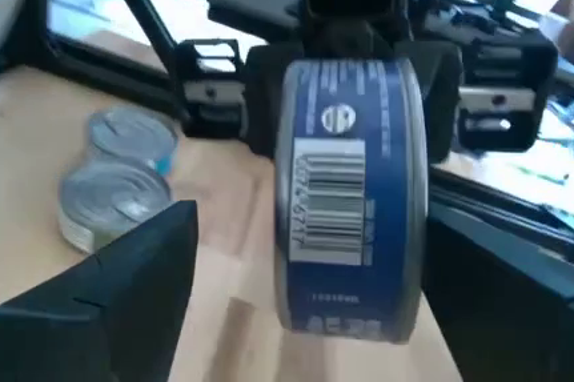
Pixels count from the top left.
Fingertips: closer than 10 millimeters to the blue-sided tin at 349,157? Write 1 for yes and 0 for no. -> 0
